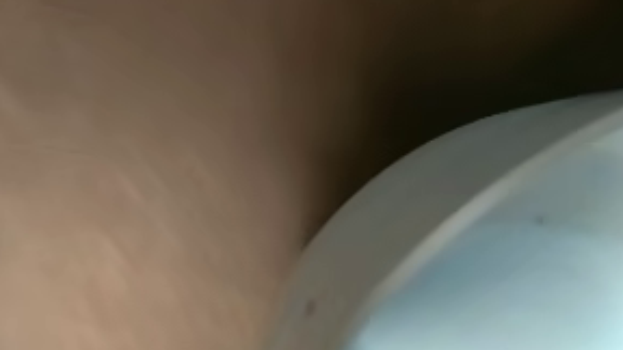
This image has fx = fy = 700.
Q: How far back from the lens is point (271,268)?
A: ~140 millimeters
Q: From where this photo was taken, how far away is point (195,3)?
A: ~132 millimeters
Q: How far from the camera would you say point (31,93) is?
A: ~135 millimeters
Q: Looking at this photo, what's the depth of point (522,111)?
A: ~132 millimeters
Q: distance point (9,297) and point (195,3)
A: ~72 millimeters
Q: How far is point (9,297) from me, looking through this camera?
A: ~141 millimeters
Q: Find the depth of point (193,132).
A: ~136 millimeters
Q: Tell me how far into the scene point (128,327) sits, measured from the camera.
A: ~142 millimeters
